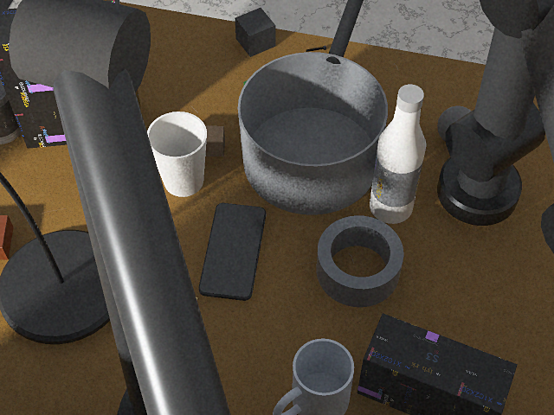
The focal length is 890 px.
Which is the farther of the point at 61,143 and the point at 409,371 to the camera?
the point at 61,143

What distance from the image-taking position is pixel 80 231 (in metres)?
1.188

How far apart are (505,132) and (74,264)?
1.881ft

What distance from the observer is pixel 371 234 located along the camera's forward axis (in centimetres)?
116.1

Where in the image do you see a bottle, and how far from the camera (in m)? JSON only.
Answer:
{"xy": [399, 160], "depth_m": 1.097}

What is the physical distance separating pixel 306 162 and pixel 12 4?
5.660 feet

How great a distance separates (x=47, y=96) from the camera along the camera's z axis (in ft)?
3.949

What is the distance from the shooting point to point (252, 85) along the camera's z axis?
1221 millimetres

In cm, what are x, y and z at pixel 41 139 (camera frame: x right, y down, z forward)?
(-33.9, -9.8, 127.6)

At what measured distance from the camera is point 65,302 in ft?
3.692

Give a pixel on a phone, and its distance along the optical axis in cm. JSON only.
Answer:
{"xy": [233, 252], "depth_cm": 117.8}

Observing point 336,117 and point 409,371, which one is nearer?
point 409,371

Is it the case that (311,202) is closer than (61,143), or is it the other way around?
(311,202)

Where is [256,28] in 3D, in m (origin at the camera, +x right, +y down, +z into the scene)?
(-0.031, -0.274, 1.360)

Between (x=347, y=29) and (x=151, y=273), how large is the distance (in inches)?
32.02

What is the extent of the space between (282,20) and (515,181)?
1542 millimetres

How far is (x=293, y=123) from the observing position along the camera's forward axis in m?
1.308

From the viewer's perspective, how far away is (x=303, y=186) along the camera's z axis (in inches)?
45.80

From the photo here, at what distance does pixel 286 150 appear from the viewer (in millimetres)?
1280
